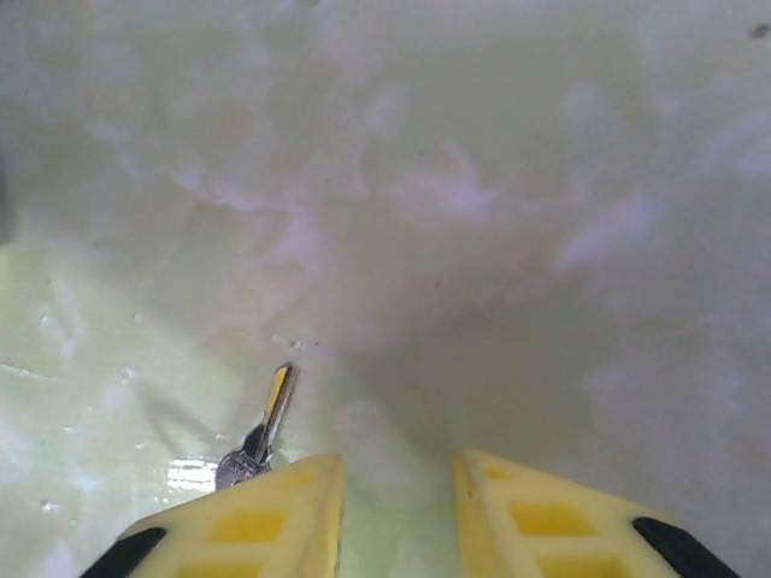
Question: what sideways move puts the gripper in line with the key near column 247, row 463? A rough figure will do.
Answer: Close to 3cm left.

